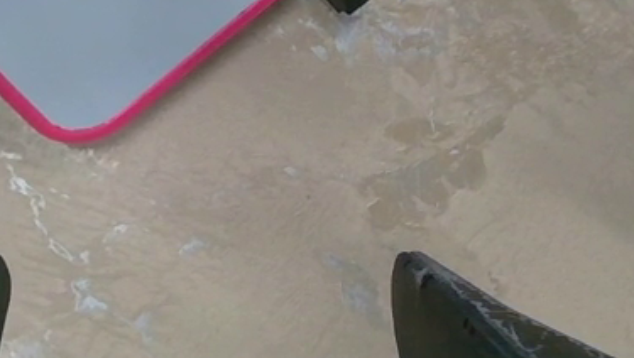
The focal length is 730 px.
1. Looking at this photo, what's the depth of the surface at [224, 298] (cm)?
Looks like 30.3 cm.
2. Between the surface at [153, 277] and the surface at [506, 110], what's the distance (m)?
It's about 0.170 m.
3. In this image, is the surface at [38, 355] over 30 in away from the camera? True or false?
false
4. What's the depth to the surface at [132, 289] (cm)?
It's about 29.6 cm away.
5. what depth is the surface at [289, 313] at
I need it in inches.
Looks like 12.2 in.
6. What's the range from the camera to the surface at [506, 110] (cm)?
33.1 cm from the camera.
